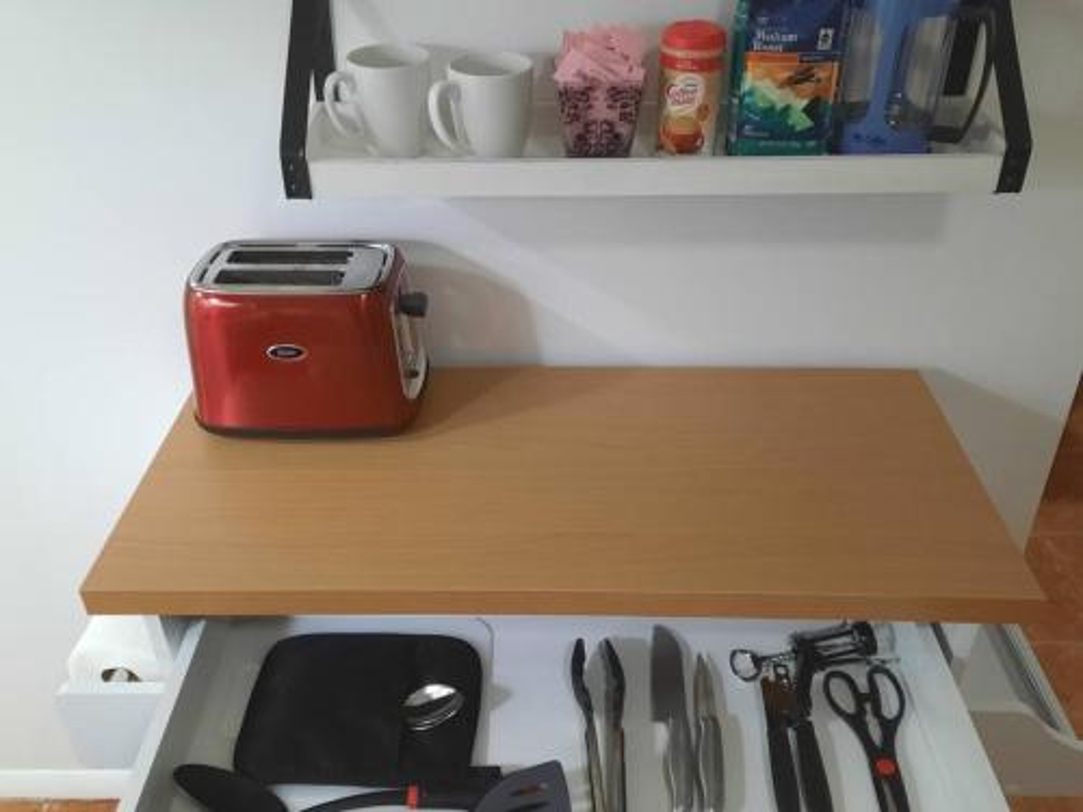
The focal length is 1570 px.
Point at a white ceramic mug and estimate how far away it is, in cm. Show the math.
Location: (382, 98)
Edge pixels: (377, 44), (388, 156)
Size in the image = sqrt((388 - 377)**2 + (156 - 44)**2) = 113 px
True size ~ 11.8 cm
Depth = focal length * true size / size in the image = 1570 * 11.8 / 113 = 163.9 cm
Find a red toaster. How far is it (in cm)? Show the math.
Location: (304, 338)
Edge pixels: (187, 328), (423, 347)
Size in the image = sqrt((423 - 187)**2 + (347 - 328)**2) = 237 px
True size ~ 26.4 cm
Depth = focal length * true size / size in the image = 1570 * 26.4 / 237 = 174.9 cm
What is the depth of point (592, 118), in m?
1.633
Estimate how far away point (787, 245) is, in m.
1.865
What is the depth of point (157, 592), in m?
1.614
